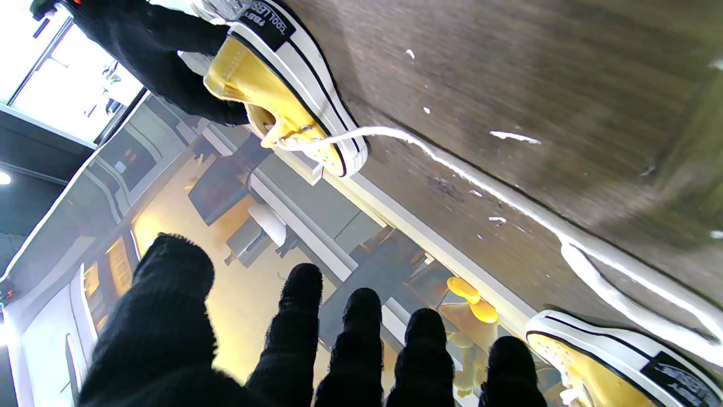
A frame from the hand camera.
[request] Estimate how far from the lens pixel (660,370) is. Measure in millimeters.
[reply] Approx. 181 millimeters
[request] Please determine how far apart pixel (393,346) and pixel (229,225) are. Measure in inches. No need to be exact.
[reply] Approx. 18 inches
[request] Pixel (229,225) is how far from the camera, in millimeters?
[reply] Approx. 717 millimeters
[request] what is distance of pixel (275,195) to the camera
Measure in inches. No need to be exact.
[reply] Approx. 27 inches
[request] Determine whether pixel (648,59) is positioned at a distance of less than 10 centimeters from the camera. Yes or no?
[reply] Yes
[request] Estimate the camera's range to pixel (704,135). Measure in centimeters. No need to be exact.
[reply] Approx. 7 centimeters
